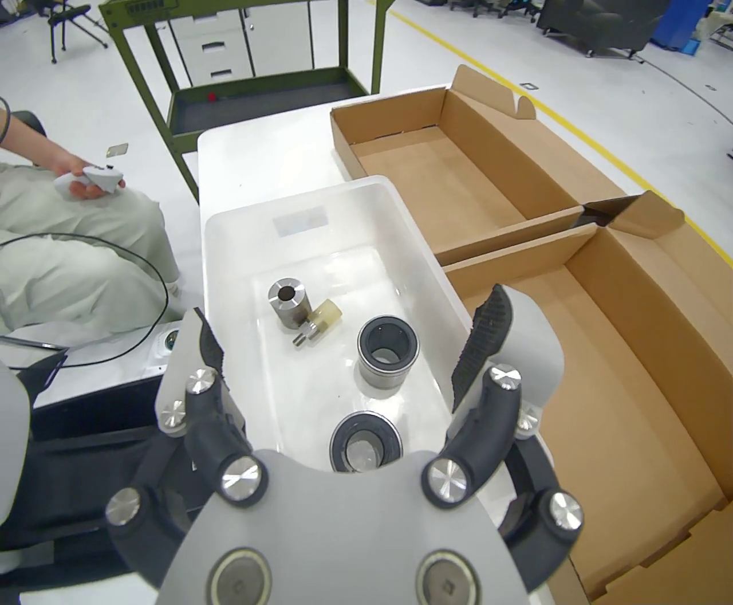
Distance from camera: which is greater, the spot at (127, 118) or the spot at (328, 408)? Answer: the spot at (127, 118)
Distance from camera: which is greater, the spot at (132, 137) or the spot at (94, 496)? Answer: the spot at (132, 137)
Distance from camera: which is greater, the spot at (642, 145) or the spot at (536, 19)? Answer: the spot at (536, 19)
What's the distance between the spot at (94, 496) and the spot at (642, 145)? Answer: 2.88 m
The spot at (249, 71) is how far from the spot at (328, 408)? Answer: 2.09 m
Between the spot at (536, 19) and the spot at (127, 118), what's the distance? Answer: 4.52 m
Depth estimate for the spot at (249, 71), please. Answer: 1.62 m
